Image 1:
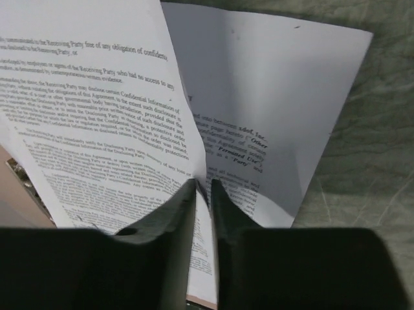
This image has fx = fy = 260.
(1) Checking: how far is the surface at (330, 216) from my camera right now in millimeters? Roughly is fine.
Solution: Roughly 143 mm
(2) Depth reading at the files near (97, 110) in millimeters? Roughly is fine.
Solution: Roughly 150 mm
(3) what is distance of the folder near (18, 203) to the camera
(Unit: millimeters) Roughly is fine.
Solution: Roughly 346 mm
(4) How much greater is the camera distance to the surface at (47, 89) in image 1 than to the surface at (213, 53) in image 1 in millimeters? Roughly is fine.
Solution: Roughly 43 mm
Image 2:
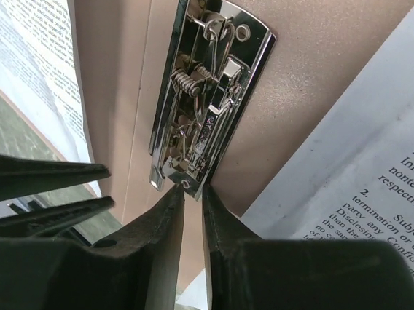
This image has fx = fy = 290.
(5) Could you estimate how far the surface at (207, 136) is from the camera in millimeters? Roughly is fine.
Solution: Roughly 125 mm
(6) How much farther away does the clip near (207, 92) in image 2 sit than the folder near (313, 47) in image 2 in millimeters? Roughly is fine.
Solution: Roughly 28 mm
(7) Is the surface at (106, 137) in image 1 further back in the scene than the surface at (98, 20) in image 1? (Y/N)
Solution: Y
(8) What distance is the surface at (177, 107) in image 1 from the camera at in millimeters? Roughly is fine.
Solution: Roughly 132 mm
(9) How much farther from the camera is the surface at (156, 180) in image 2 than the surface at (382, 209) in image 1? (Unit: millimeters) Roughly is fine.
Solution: 37 mm
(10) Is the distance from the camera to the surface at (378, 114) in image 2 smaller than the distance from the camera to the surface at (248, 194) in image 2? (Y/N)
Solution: Y
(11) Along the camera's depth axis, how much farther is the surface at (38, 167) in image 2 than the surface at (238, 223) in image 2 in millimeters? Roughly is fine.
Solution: Roughly 28 mm
